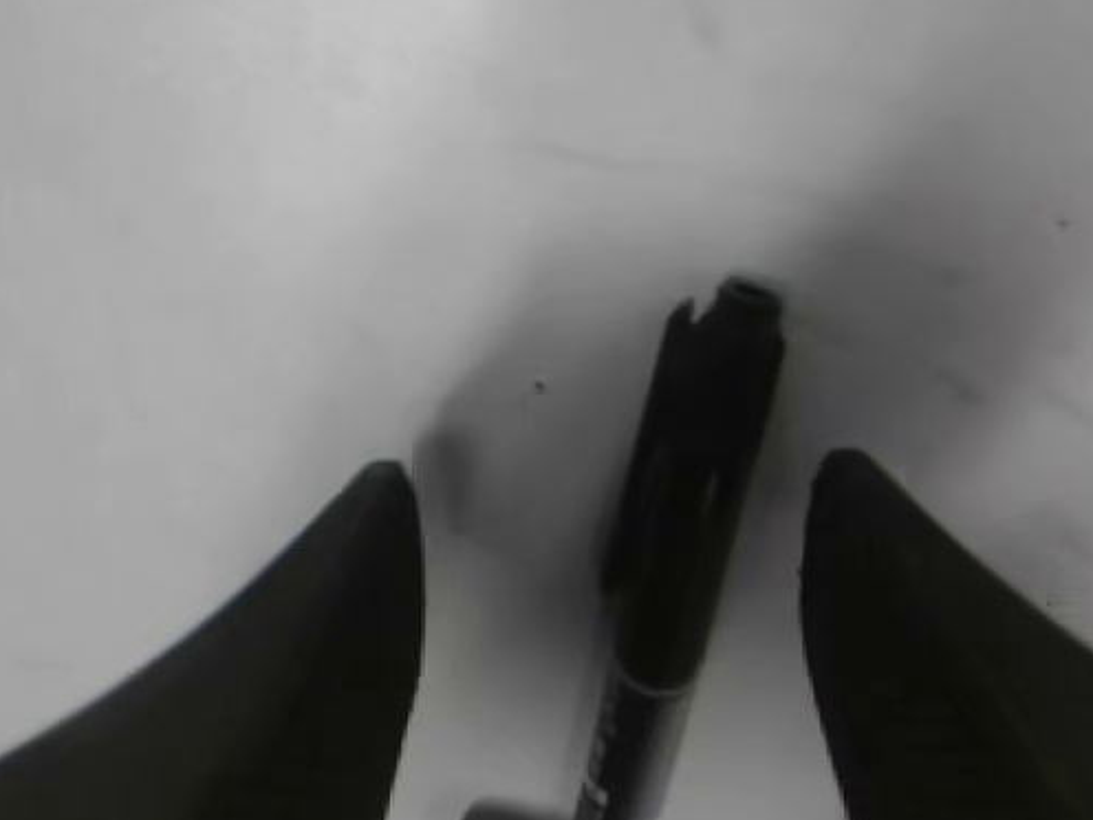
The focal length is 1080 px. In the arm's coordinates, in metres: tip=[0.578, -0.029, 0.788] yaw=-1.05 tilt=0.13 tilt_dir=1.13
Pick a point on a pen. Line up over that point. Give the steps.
Pen: at (677, 580)
Spot straight below the gripper: (616, 548)
Offset right in the image ≈ 0.007 m
Offset up in the image ≈ -0.002 m
Image right, in the arm's axes = (cos(yaw), sin(yaw)) = (cos(-1.05), sin(-1.05)) = (0.498, -0.867)
Image up, in the arm's axes = (-sin(yaw), cos(yaw)) = (0.867, 0.498)
Move = offset right × image right + offset up × image up = 0.007 × (0.498, -0.867) + (-0.002) × (0.867, 0.498) = (0.002, -0.007) m
New position = tip + move = (0.578, -0.029) + (0.002, -0.007) = (0.580, -0.036) m
Distance to move = √(0.002² + (-0.007)²) = 0.007 m
Lined up before moving (within 0.02 m)? 0.007 < 0.02, so yes
